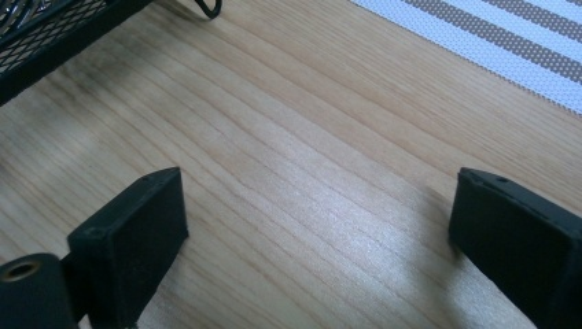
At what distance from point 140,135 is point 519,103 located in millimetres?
156

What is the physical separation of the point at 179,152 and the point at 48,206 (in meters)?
0.050

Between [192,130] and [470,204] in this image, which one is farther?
[192,130]

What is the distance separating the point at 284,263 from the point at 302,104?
6.3 cm

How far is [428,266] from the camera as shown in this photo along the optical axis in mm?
99

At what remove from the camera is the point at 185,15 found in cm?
14.5

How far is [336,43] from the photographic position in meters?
0.136

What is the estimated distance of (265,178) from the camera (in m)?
0.112

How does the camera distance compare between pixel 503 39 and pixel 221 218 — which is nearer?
pixel 221 218

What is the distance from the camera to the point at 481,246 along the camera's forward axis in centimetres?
7.7

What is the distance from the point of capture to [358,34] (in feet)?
0.452

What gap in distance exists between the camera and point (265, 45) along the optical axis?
13.6 cm

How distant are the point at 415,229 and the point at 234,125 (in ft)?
0.257

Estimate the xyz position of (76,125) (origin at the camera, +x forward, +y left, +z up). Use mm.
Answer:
(122, 88, 16)

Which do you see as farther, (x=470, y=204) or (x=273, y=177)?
(x=273, y=177)

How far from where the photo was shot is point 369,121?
12.0 centimetres

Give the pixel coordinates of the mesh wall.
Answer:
[48, 34]

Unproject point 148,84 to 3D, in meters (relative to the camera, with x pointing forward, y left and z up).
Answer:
(0.129, 0.061, 0.035)
